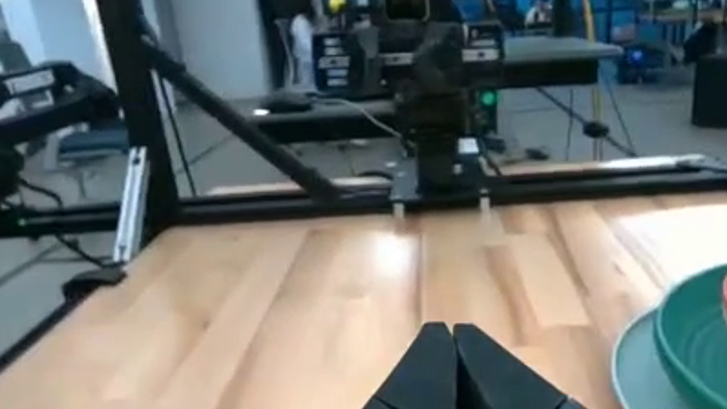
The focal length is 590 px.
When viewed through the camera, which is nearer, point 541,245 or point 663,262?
point 663,262

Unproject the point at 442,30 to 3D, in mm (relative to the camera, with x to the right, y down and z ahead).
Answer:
(74, -160, 552)

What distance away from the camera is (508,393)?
74 mm

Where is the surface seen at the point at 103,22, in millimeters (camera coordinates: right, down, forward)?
(-299, -209, 718)

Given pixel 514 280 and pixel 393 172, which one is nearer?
pixel 514 280

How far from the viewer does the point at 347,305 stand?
1.721 ft

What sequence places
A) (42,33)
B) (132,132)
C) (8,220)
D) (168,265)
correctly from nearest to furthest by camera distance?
1. (168,265)
2. (132,132)
3. (8,220)
4. (42,33)

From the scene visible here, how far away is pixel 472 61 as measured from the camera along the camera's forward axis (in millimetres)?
567

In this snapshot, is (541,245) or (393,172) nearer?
(541,245)

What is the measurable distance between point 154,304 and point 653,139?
439.0cm

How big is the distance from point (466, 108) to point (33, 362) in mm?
516

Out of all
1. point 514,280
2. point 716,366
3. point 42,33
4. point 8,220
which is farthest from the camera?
point 42,33

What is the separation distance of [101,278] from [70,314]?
70 millimetres

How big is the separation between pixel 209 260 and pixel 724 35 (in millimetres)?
5556

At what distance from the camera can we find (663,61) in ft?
17.582

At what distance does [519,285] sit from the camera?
0.523m

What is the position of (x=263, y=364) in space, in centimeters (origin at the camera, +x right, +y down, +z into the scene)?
(-7.5, 12.2, 44.7)

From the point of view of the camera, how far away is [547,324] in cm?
45.6

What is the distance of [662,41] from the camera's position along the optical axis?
17.490 feet

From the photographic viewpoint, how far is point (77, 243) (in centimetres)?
80.8

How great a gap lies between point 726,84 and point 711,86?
0.104 meters

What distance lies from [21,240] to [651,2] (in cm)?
568.9

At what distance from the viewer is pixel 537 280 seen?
1.743ft
